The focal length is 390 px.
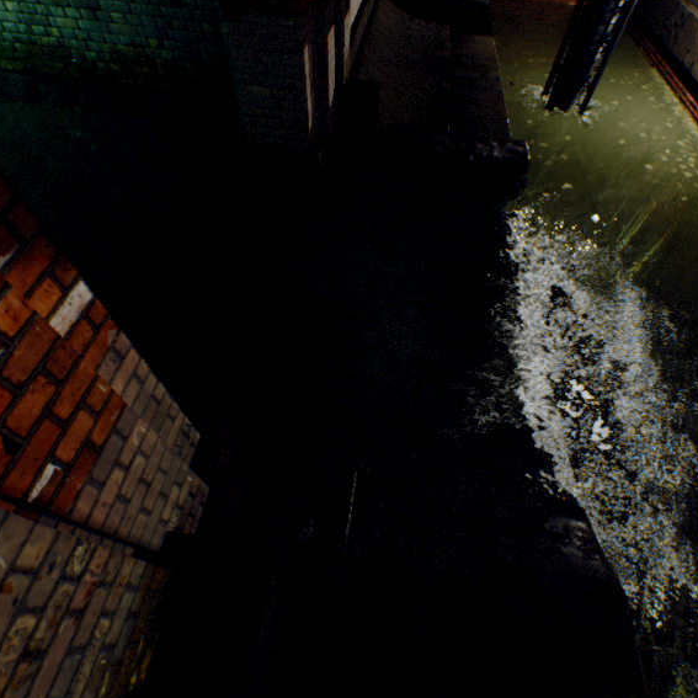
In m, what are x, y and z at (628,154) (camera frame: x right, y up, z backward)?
(7.64, 5.29, -10.38)

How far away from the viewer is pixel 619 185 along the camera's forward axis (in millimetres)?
10607

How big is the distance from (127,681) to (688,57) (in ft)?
43.6

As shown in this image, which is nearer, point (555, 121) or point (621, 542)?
point (621, 542)

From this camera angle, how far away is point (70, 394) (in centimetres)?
109

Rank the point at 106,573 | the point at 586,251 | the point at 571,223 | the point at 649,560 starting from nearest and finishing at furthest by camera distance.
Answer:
the point at 106,573 → the point at 649,560 → the point at 586,251 → the point at 571,223

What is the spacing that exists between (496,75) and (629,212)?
20.6ft

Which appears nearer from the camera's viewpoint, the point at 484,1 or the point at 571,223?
the point at 484,1

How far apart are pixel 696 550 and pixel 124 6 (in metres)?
11.8

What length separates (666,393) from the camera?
28.6 ft

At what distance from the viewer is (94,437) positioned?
1202 millimetres

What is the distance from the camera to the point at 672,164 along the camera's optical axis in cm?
859

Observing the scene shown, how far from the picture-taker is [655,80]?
30.5 feet

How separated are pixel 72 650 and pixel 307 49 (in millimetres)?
4257

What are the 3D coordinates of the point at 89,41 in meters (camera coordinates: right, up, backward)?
(-2.73, 3.26, -4.31)

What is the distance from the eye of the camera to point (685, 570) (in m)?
6.96

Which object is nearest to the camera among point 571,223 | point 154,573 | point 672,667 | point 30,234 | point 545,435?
point 30,234

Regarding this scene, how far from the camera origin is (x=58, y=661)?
105 cm

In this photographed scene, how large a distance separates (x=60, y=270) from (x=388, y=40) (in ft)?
22.7

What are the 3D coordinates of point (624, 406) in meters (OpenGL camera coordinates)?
(6.29, -1.32, -8.66)

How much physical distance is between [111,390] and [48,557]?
1.52 feet

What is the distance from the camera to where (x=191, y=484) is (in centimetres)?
192

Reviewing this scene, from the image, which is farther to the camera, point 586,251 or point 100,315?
point 586,251
